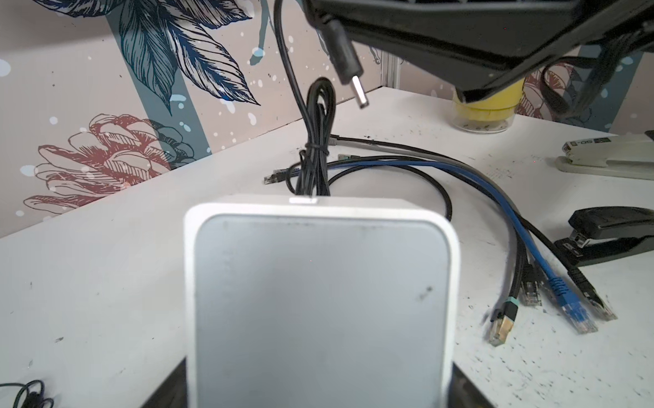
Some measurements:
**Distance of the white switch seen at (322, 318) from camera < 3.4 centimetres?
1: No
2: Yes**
1: No

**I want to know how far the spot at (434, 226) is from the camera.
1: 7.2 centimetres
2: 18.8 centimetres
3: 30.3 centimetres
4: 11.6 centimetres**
1: 7.2 centimetres

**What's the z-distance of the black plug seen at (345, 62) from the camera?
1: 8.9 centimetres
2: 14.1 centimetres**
1: 8.9 centimetres

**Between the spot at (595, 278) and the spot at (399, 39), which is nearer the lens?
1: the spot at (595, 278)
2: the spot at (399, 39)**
2: the spot at (399, 39)

